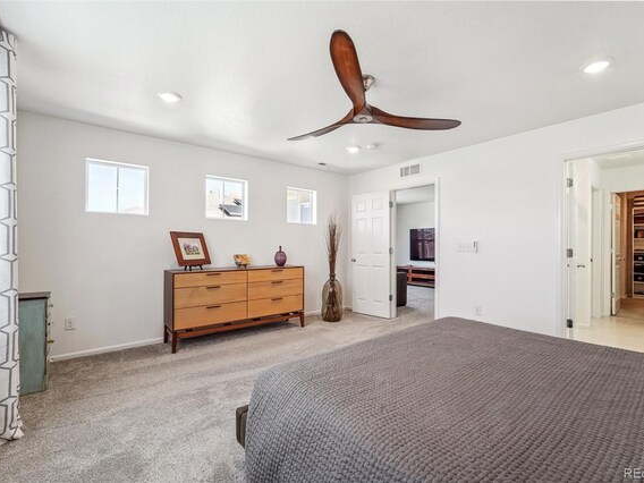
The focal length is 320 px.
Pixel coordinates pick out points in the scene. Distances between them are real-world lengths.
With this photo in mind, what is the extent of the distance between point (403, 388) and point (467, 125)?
2917mm

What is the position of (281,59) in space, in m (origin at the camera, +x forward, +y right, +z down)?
(2.13, -0.26, -1.21)

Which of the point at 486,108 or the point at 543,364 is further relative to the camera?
the point at 486,108

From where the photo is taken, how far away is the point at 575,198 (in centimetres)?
362

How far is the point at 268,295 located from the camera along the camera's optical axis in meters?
4.12

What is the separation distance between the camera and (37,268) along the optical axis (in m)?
3.14

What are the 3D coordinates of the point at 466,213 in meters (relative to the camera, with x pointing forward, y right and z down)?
(3.92, 1.82, -0.35)

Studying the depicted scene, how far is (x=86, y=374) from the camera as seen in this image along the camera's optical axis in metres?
2.87

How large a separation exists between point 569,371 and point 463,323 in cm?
82

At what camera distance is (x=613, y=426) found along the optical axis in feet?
3.07

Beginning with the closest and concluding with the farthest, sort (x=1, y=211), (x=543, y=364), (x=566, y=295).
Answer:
(x=543, y=364) < (x=1, y=211) < (x=566, y=295)

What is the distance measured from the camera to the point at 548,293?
3.18 metres

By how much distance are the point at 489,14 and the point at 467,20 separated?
11 cm

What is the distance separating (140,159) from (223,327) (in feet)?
6.95

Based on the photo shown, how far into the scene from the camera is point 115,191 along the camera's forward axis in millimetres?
3594

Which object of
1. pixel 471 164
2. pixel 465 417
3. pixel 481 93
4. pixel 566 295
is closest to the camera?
pixel 465 417

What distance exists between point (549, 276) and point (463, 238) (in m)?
1.03

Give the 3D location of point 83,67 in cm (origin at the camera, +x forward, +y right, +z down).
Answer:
(231, -167, -122)

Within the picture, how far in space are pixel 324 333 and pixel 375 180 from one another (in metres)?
2.55

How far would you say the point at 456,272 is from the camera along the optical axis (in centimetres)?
401

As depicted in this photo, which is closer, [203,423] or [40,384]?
[203,423]

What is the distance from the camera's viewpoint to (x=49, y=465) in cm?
172

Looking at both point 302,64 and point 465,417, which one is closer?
point 465,417
